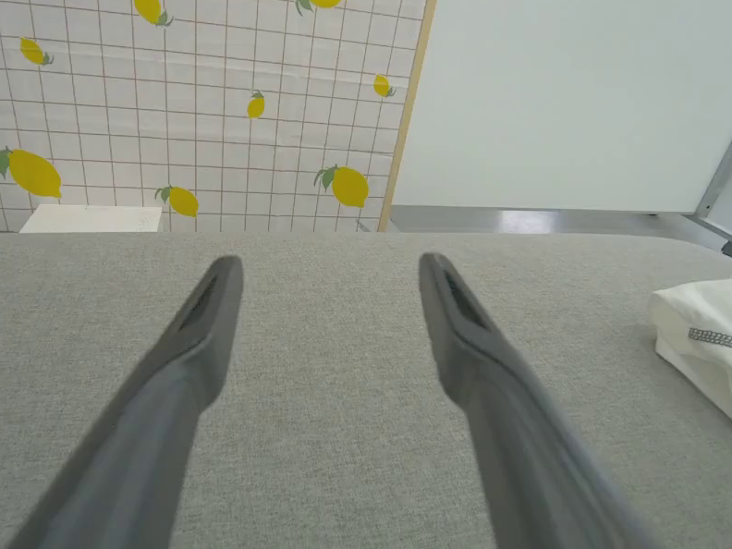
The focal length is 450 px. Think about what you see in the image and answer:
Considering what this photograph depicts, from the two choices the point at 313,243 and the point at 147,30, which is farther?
the point at 147,30

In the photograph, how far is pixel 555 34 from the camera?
1.070 meters

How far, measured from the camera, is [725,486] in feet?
0.851

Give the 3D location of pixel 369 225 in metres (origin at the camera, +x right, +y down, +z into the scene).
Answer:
(0.005, -0.110, 1.018)

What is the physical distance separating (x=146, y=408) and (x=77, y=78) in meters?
0.828

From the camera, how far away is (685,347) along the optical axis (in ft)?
1.095

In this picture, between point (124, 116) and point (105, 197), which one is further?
point (105, 197)

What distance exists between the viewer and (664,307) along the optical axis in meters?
0.342

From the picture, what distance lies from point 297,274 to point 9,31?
2.218 ft

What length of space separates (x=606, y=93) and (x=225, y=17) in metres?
1.002

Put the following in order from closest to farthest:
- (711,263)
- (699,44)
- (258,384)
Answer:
(258,384) → (711,263) → (699,44)

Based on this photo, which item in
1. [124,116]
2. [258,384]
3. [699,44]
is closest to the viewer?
[258,384]

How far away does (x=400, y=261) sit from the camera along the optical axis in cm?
40.4

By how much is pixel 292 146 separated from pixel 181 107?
0.216 m

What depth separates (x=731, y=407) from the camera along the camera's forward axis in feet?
1.006

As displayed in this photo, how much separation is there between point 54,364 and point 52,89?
26.21 inches

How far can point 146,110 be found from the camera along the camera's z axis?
73.8 centimetres

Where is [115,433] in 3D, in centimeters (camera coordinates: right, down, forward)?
(-3.7, 2.3, 6.4)

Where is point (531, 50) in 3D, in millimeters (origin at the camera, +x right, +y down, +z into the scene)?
(391, -532, 1075)

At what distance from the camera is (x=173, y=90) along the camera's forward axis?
2.408ft

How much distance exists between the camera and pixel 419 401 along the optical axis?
0.860 ft

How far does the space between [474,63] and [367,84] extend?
1.165 feet
